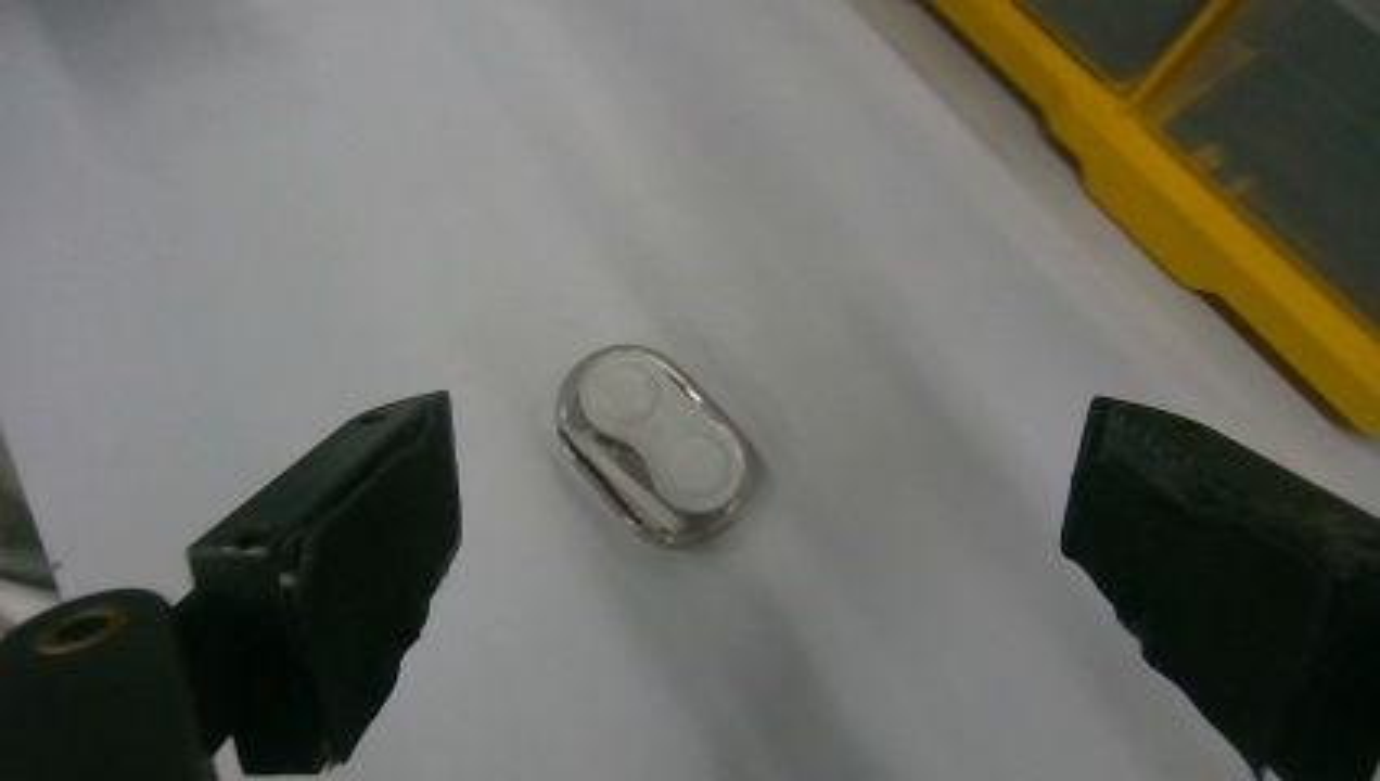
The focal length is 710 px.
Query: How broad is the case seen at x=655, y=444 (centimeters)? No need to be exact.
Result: 4
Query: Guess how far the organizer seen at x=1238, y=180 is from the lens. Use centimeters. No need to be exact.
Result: 22
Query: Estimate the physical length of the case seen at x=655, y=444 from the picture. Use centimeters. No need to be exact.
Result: 6
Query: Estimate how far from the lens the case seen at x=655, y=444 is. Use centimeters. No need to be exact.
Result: 20
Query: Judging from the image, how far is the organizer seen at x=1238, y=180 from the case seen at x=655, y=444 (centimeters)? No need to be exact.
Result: 20
